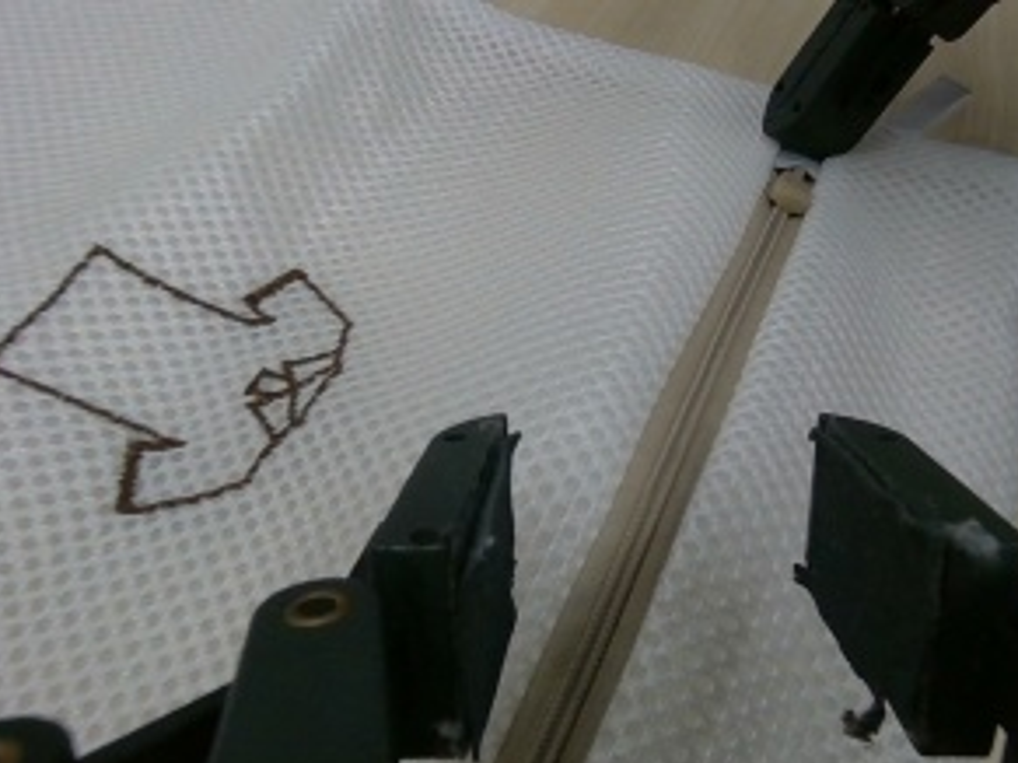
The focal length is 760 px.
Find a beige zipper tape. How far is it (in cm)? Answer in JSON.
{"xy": [589, 645], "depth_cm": 13.3}
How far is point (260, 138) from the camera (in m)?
0.186
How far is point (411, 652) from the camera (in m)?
0.071
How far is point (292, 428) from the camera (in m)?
0.145
